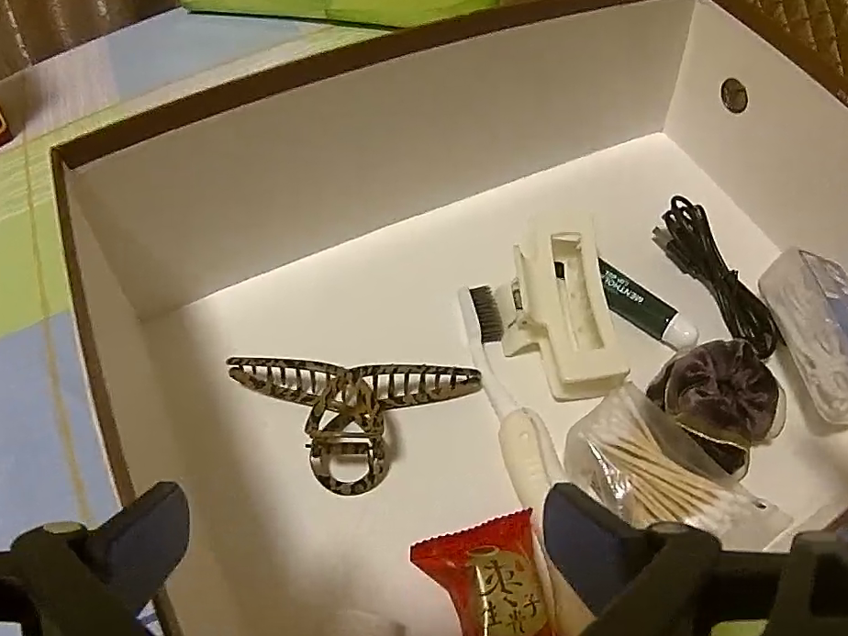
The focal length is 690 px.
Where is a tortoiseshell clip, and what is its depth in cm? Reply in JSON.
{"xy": [350, 400], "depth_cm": 28.9}
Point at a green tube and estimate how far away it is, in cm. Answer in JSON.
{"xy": [643, 299], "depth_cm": 30.8}
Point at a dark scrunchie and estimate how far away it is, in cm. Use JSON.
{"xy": [721, 391], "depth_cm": 25.7}
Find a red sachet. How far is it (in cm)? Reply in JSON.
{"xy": [506, 593], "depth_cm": 22.0}
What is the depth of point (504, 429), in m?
0.278
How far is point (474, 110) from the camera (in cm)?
31.6
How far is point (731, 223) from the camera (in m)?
0.350
